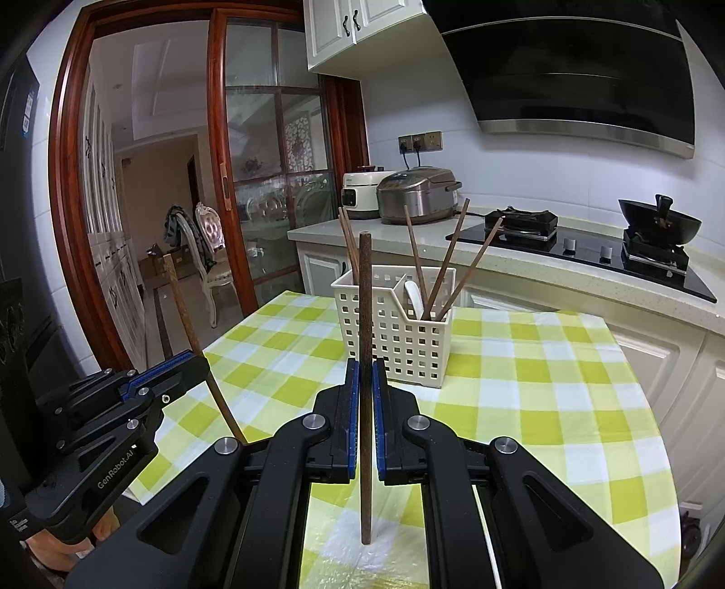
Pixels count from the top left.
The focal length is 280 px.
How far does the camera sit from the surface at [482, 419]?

about 302mm

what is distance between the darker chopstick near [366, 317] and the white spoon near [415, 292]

about 272mm

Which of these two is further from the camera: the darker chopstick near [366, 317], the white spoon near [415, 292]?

the white spoon

